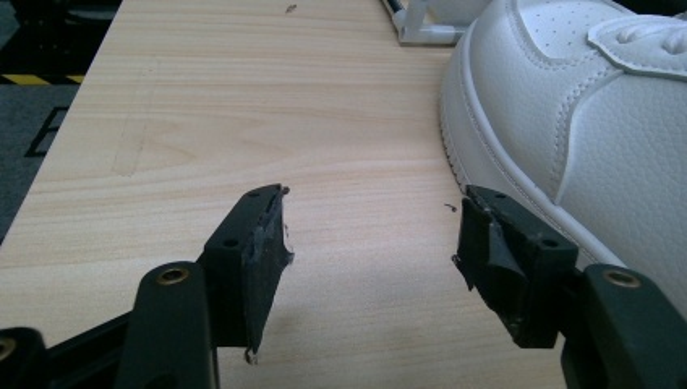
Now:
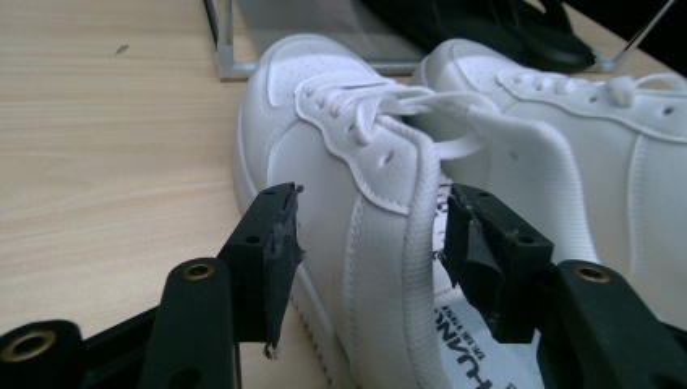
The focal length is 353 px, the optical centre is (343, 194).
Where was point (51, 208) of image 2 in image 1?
[250, 175]
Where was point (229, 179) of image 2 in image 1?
[441, 157]
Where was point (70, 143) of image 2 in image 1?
[258, 103]
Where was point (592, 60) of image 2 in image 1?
out of view
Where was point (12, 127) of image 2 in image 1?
[199, 83]
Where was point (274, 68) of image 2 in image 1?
[525, 16]
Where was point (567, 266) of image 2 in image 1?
on the gripper
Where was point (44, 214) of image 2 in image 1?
[244, 182]
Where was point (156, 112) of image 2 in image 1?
[340, 75]
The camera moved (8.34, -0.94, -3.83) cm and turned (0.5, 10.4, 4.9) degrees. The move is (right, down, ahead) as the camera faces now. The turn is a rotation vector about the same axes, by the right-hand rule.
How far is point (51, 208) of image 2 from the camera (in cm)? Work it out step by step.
Same point in image 1: (250, 175)
Lens distortion: small
Without the rotation = (250, 175) rotated by (-0.5, -10.4, -4.9) degrees = (176, 188)
Shift in x = 176 - 51 = 125 px
Pixels from centre = 176 - 343 = -167 px
Depth = (focal length · move right - pixels from centre · move ahead) / shift = (353 · 8.34 - (-167) · (-3.83)) / 125 = (2944.02 - 639.61) / 125 = 2304.41 / 125 = 18.4 cm
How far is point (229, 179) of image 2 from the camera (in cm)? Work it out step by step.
Same point in image 1: (441, 157)
Lens distortion: small
Without the rotation = (441, 157) rotated by (-0.5, -10.4, -4.9) degrees = (371, 156)
Shift in x = 371 - 229 = 142 px
Pixels from centre = 371 - 343 = 28 px
Depth = (focal length · move right - pixels from centre · move ahead) / shift = (353 · 8.34 - 28 · (-3.83)) / 142 = (2944.02 - (-107.24)) / 142 = 3051.26 / 142 = 21.5 cm
